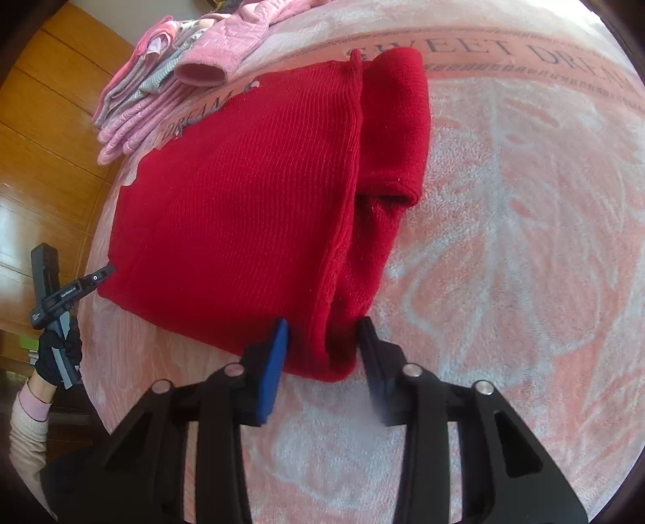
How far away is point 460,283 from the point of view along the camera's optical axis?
10.8 cm

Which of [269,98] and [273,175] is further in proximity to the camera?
[269,98]

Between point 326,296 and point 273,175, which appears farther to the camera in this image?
point 273,175

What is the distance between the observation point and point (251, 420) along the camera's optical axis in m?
0.063

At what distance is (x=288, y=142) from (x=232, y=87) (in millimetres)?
262

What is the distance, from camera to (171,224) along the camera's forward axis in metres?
0.159

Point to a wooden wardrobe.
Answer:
[48, 120]

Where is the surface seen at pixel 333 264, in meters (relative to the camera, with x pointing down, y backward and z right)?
(0.000, -0.120, 0.005)

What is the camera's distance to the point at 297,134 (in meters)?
0.145

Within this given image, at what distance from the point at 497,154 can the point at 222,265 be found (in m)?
0.182

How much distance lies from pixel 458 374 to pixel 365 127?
0.153 metres

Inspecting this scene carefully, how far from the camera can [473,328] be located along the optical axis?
10.0 cm

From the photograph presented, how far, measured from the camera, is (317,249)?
124mm

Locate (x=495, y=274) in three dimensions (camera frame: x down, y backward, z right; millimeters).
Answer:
(5, -101, 85)

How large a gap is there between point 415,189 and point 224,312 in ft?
0.409

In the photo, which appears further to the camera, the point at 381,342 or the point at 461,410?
the point at 381,342

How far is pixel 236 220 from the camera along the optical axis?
14.4 cm

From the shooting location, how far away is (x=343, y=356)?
117 millimetres
